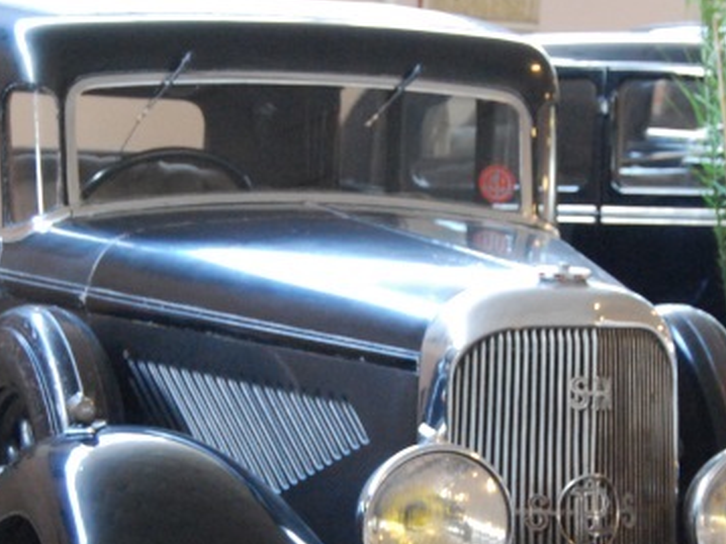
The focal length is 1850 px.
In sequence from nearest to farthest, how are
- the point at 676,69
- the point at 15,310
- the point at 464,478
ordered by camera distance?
the point at 464,478, the point at 15,310, the point at 676,69

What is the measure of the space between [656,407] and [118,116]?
130cm

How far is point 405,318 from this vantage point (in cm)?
289

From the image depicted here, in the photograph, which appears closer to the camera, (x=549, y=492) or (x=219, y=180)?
(x=549, y=492)

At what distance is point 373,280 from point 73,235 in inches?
29.3

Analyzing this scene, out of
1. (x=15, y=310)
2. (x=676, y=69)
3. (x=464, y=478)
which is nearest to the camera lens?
(x=464, y=478)

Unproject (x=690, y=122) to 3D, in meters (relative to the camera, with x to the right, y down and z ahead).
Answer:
(1.18, -0.54, 6.71)

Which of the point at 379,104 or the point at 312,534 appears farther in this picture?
the point at 379,104

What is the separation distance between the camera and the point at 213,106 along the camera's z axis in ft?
12.3

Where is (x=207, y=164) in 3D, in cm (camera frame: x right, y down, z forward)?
(-31, -22, 373)

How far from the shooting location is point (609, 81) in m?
6.55

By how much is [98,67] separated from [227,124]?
0.94 feet

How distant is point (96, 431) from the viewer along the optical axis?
9.36 feet

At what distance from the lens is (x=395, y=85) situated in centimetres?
389

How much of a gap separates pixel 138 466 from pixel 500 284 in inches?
24.9

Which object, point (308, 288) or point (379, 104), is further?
point (379, 104)

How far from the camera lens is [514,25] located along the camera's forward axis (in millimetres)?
9092

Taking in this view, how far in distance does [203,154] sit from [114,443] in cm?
107

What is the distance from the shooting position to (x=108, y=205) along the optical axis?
3.63 meters

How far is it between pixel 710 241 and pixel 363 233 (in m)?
3.34

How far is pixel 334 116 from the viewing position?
3835 millimetres

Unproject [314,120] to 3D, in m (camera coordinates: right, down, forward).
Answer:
(-0.10, -0.31, 3.81)

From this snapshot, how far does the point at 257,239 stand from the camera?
3.40 metres
